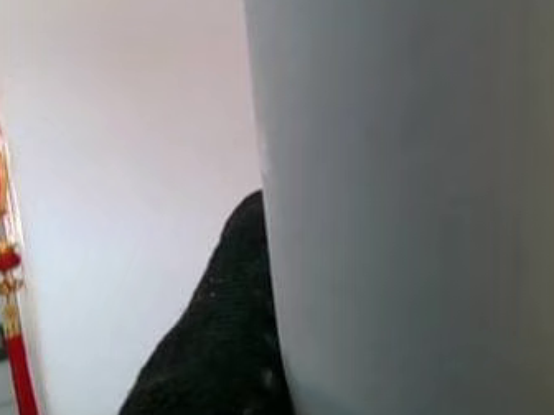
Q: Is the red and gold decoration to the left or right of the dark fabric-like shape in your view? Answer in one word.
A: Left
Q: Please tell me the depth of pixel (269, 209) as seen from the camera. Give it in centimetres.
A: ~6.1 centimeters
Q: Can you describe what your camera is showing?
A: A large smooth grey surface fills the right side, with a dark fabric-like shape beside it, a pale wall behind, and a red and gold hanging ornament at the left edge.
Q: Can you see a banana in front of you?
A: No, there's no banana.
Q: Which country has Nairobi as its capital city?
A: Nairobi is the capital of Kenya.
